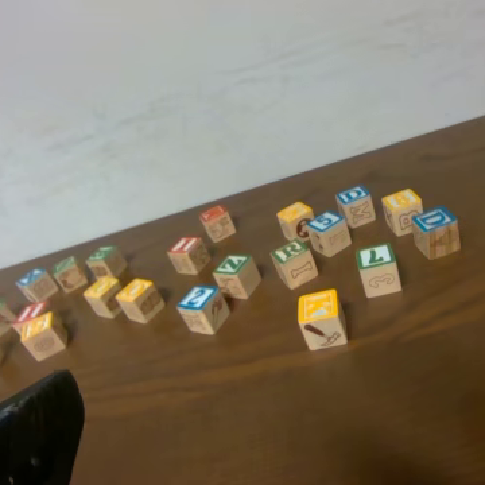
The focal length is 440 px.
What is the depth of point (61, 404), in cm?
8.7
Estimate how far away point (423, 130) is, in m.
0.608
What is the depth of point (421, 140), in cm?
59.9
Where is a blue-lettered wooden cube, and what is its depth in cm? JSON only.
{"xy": [435, 222], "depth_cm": 37.1}
